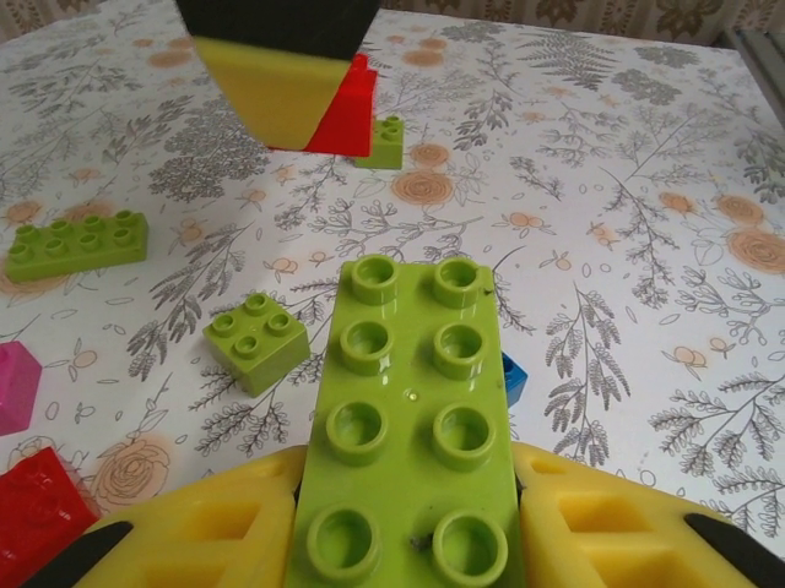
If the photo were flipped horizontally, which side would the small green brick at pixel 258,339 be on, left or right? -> right
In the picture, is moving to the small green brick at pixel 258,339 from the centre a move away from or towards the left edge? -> towards
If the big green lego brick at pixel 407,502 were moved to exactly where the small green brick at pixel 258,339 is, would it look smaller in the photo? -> yes
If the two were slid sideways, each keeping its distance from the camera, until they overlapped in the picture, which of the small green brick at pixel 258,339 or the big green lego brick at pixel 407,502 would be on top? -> the big green lego brick
